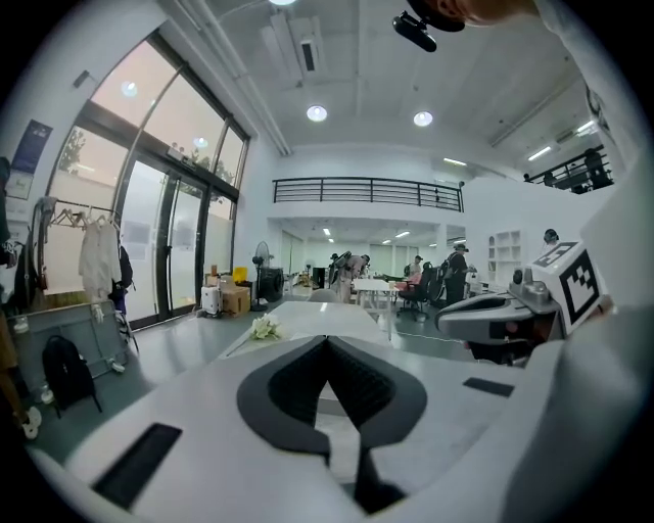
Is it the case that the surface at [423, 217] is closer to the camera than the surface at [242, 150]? No
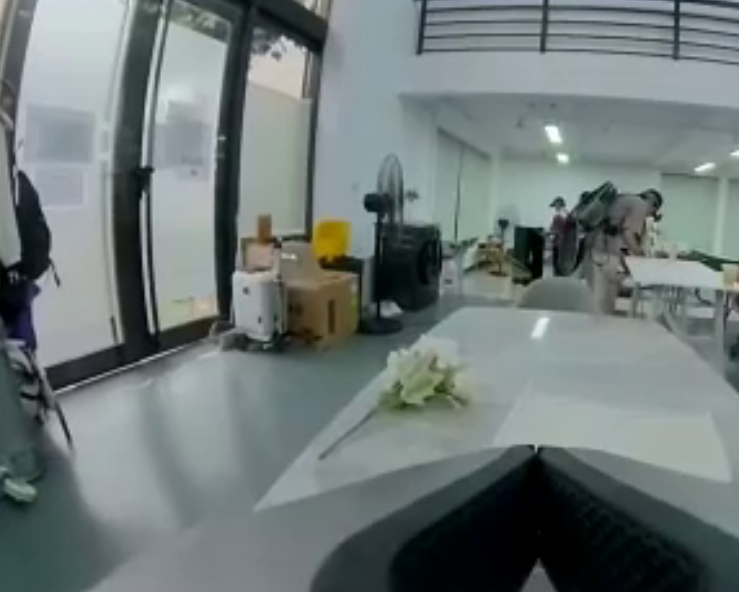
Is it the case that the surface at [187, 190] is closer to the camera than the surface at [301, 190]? Yes
